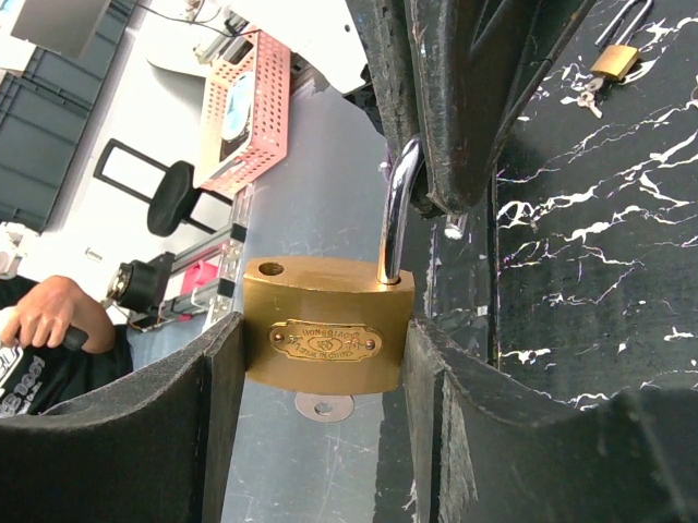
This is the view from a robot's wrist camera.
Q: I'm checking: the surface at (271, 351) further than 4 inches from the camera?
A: yes
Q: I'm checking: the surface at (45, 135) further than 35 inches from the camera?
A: yes
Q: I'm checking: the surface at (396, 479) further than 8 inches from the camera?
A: yes
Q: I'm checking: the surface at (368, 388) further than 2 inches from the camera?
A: yes
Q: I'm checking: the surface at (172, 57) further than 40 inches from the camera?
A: yes
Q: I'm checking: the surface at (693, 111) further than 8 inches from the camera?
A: yes
